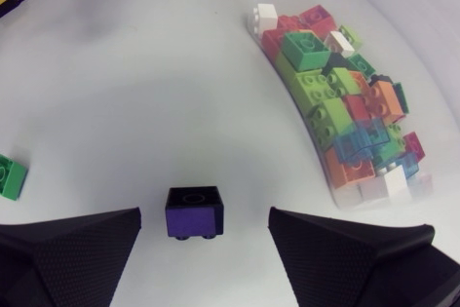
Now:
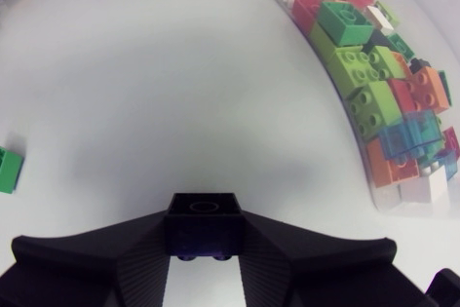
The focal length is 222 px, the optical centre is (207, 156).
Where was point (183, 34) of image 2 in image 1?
[168, 65]
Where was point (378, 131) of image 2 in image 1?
[332, 140]
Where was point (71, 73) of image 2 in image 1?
[71, 96]
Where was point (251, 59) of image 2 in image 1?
[225, 86]
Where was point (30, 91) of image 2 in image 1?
[32, 109]
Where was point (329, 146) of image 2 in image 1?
[292, 156]
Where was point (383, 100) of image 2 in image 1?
[336, 114]
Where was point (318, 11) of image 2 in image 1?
[282, 41]
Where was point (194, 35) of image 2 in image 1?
[177, 66]
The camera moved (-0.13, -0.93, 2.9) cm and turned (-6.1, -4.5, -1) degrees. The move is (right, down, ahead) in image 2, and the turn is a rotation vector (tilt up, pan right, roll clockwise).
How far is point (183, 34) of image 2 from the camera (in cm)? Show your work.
Same point in image 1: (168, 65)
Lens distortion: too large to triangulate
Depth ≈ 16.0 cm
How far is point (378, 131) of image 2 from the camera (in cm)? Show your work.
Same point in image 1: (332, 140)
Lens distortion: too large to triangulate
Depth ≈ 10.5 cm
